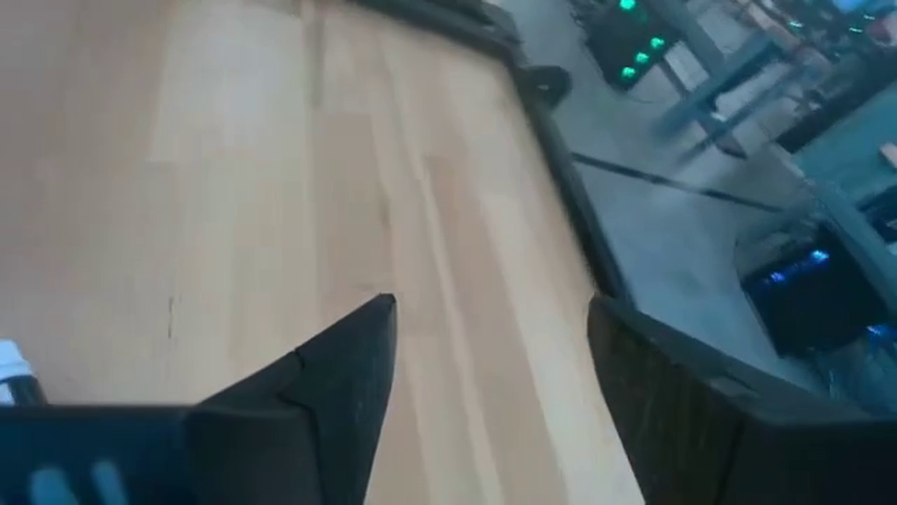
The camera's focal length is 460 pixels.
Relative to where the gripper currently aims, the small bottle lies 16.6 centimetres to the left and 4.9 centimetres down.
